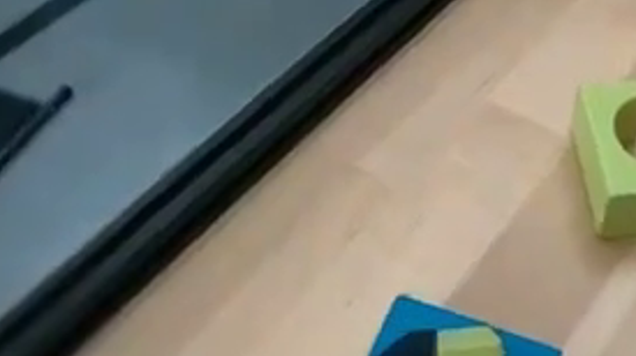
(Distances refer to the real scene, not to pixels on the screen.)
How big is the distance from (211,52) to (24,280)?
1.987 ft

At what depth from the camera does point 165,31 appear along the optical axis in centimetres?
172.2

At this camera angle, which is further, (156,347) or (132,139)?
(132,139)

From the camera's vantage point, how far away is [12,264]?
4.505 feet

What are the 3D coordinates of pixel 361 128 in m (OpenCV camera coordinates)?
(0.021, -0.022, 0.346)

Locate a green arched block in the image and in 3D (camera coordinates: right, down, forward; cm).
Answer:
[625, 162], at (12.0, -0.7, 27.8)

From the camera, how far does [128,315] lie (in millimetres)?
302

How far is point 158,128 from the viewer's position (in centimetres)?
154.2

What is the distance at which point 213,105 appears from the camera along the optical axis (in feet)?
5.148

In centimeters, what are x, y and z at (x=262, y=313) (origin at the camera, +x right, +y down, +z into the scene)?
(-2.0, 5.2, 29.4)

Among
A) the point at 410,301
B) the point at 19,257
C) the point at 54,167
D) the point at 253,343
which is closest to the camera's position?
the point at 410,301

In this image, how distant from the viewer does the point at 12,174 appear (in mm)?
1508

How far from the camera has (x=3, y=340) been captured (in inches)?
11.11

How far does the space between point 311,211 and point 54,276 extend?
9.9cm

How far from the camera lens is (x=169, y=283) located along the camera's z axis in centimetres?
30.8

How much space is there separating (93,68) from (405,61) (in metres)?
1.402

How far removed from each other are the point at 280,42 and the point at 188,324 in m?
1.419

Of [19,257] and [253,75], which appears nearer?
[19,257]
